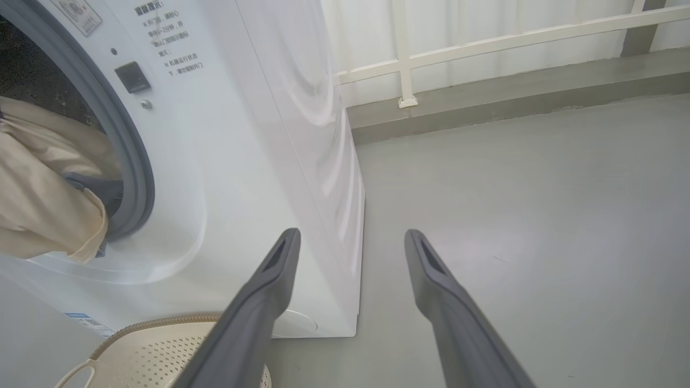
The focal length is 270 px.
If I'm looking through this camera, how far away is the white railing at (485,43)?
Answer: 92.9 cm
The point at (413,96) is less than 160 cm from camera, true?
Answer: Yes
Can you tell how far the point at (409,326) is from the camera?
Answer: 46.9 cm
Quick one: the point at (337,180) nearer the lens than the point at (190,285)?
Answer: No
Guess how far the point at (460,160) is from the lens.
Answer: 81.6 cm
